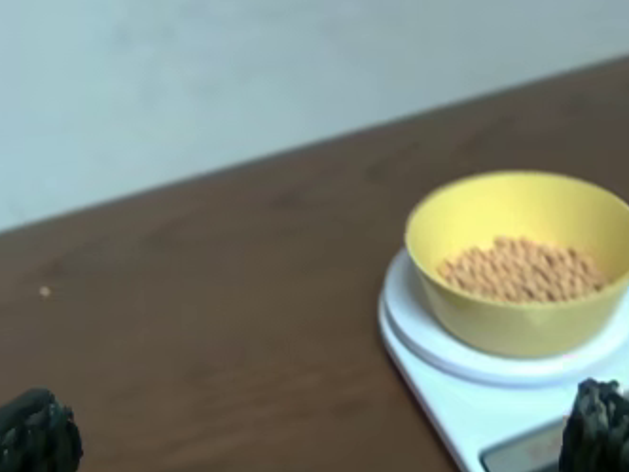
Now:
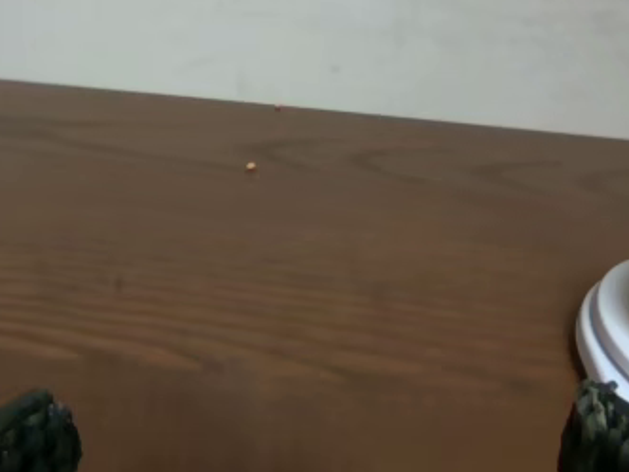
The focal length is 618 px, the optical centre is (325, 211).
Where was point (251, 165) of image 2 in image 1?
[44, 291]
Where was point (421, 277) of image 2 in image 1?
[236, 338]
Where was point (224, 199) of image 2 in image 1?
[23, 340]
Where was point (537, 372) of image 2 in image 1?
[359, 386]
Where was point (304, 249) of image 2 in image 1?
[115, 358]
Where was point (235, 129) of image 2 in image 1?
[23, 257]
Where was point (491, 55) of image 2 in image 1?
[246, 92]
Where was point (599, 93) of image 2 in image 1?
[358, 88]
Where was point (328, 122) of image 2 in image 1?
[117, 211]
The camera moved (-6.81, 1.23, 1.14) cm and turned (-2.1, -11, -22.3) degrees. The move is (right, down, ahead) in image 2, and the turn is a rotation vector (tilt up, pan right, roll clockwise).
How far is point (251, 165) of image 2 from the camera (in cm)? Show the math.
Same point in image 1: (44, 291)
Lens distortion: small
With the camera's turn undone = (44, 291) rotated by (2.1, 11, 22.3) degrees = (171, 181)
Shift in x = 171 - 251 = -80 px
Pixels from centre = 171 - 325 = -154 px
Depth = (focal length × move right - pixels from centre × move ahead) / shift = (618 × (-6.81) - (-154) × 1.14) / (-80) = (-4208.58 - (-175.56)) / (-80) = -4033.02 / (-80) = 50.4 cm
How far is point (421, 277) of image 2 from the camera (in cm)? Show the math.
Same point in image 1: (236, 338)
Lens distortion: small
With the camera's turn undone = (236, 338) rotated by (2.1, 11, 22.3) degrees = (316, 294)
Shift in x = 316 - 421 = -105 px
Pixels from centre = 316 - 325 = -9 px
Depth = (focal length × move right - pixels from centre × move ahead) / shift = (618 × (-6.81) - (-9) × 1.14) / (-105) = (-4208.58 - (-10.26)) / (-105) = -4198.32 / (-105) = 40.0 cm
